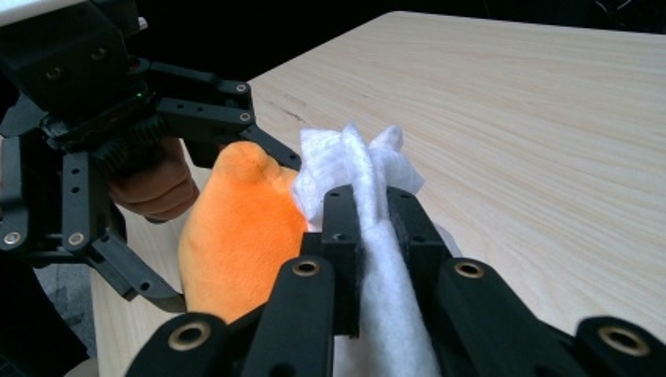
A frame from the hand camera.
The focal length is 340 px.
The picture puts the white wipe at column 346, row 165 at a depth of 11.2 centimetres.
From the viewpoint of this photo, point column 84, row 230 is 13.3 centimetres away.
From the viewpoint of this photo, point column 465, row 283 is 6.2 centimetres away.
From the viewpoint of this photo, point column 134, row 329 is 24.7 centimetres away.
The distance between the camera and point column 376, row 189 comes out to 9.7 centimetres.
